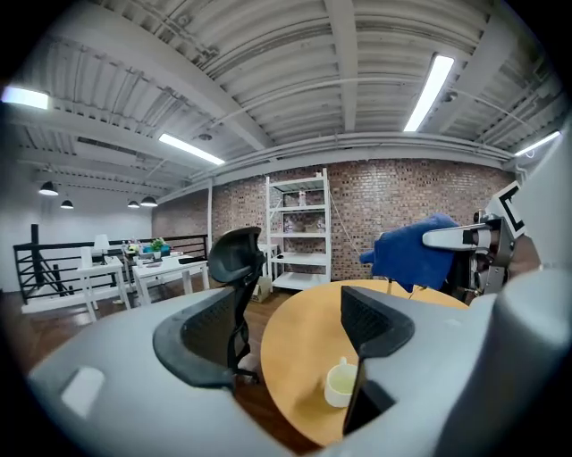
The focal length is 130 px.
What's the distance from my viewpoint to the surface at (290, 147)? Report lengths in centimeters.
Along the camera's viewing axis, the surface at (290, 147) is 222.6 cm out.
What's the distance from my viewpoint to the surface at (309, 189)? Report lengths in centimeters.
Along the camera's viewing axis, the surface at (309, 189) is 247.5 cm out.
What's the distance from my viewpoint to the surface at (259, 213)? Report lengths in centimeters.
Along the camera's viewing axis, the surface at (259, 213) is 292.5 cm out.
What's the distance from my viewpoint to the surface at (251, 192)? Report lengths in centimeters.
Along the camera's viewing axis, the surface at (251, 192) is 299.3 cm out.
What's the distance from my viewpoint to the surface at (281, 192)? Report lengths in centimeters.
Along the camera's viewing axis, the surface at (281, 192) is 266.9 cm out.
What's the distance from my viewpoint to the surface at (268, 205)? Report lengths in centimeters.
Along the camera's viewing axis, the surface at (268, 205) is 214.8 cm out.
